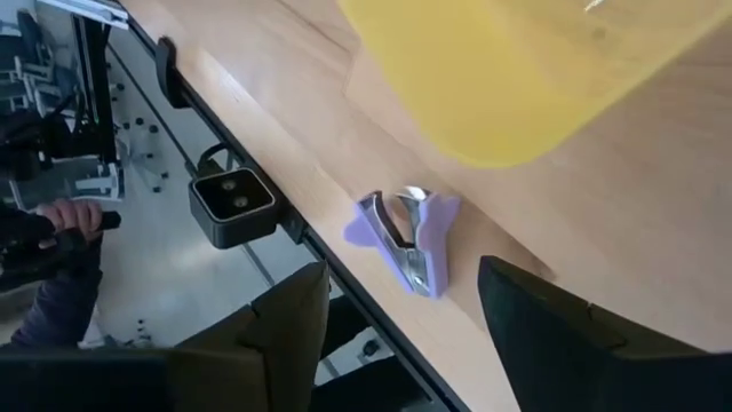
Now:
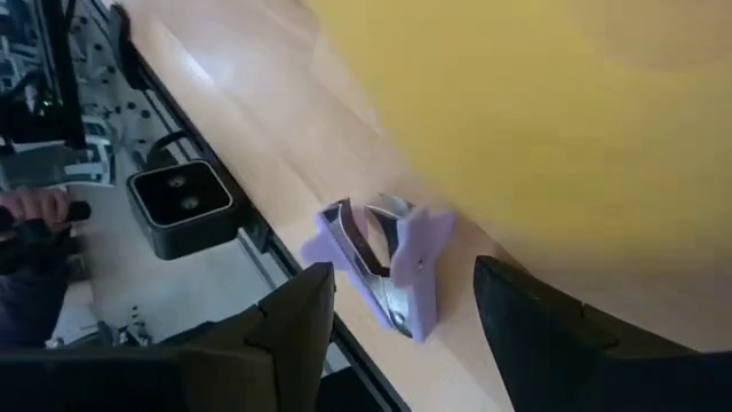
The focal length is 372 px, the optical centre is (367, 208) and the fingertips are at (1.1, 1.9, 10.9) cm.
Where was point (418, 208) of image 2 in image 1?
[433, 194]
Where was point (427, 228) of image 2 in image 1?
[440, 209]
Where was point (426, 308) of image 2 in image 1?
[440, 273]
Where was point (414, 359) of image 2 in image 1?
[431, 317]
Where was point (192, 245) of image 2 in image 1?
[242, 237]
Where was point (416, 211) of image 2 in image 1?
[432, 196]
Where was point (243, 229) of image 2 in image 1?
[280, 225]
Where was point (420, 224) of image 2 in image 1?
[435, 206]
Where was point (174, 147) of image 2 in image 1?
[219, 156]
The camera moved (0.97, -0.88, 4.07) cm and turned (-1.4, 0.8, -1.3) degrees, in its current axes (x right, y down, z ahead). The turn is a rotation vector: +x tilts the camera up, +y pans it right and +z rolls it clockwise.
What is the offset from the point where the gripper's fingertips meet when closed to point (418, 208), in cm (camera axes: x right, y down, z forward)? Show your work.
Match in image 1: (433, 194)
Lens distortion: small
Without the rotation = (433, 194) rotated by (1.4, -0.8, 1.3) degrees = (428, 186)
Parallax in y = 186 - 208 = -22 px
Pixels from centre = 186 - 208 = -22 px
Depth = (focal length · move down - pixels from centre · move ahead) / parallax = (372 · (-0.88) - (-22) · 4.07) / (-22) = (-327.36 - (-89.54)) / (-22) = -237.82 / (-22) = 10.8 cm
Right of the camera = (x - centre x) · depth / focal length = (418 - 367) · 10.8 / 372 = 1.5 cm
Down from the camera = (y - centre y) · depth / focal length = (208 - 208) · 10.8 / 372 = 0.0 cm
From the fingertips = (right, down, depth) - fingertips = (1.5, 0.0, 10.8) - (1.1, 1.9, 10.9) = (0.4, -1.9, -0.1) cm
Would the fingertips close on that exact spot? maybe
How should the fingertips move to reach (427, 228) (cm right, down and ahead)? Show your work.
Match in image 1: (440, 209)
Lens distortion: small
Without the rotation = (440, 209) rotated by (1.4, -0.8, 1.3) degrees = (435, 202)
Parallax in y = 202 - 228 = -26 px
Pixels from centre = 202 - 208 = -6 px
Depth = (focal length · move down - pixels from centre · move ahead) / parallax = (372 · (-0.88) - (-6) · 4.07) / (-26) = (-327.36 - (-24.42)) / (-26) = -302.94 / (-26) = 11.7 cm
Right of the camera = (x - centre x) · depth / focal length = (427 - 367) · 11.7 / 372 = 1.9 cm
Down from the camera = (y - centre y) · depth / focal length = (228 - 208) · 11.7 / 372 = 0.6 cm
From the fingertips = (right, down, depth) - fingertips = (1.9, 0.6, 11.7) - (1.1, 1.9, 10.9) = (0.8, -1.3, 0.8) cm
Would the fingertips close on that exact spot? maybe
